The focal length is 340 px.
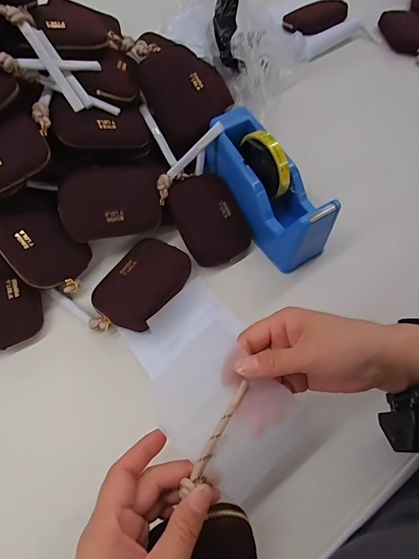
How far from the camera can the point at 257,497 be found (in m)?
0.328

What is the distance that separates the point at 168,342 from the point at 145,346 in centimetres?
2.7

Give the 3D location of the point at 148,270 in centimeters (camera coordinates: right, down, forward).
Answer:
(-7.1, -1.0, 39.6)

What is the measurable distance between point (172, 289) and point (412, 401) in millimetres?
253

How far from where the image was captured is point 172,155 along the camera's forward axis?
446 mm

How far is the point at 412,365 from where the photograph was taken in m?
0.255

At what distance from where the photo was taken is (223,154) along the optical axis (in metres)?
0.431

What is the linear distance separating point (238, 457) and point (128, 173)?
0.337 meters

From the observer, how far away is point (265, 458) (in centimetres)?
34.1

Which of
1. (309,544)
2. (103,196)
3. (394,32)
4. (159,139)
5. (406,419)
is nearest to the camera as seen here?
(406,419)

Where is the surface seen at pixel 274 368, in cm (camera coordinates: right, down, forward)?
(4.8, 6.7, 25.3)

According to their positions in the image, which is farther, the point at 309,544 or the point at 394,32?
the point at 394,32

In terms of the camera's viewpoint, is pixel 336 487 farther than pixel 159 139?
No

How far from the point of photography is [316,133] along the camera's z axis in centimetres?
85.8

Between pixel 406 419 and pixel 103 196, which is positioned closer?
pixel 406 419

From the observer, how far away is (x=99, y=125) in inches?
15.86

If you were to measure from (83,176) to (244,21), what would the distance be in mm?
427

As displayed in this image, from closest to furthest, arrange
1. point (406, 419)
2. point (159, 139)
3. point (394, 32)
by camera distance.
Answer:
point (406, 419), point (159, 139), point (394, 32)

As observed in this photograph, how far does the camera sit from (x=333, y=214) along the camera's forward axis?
375 millimetres

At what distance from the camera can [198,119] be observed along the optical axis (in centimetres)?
43.2

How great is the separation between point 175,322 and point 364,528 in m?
0.275

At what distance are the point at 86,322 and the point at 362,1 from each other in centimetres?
97.3

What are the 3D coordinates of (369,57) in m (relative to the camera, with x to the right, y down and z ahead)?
(0.335, -0.465, 0.706)
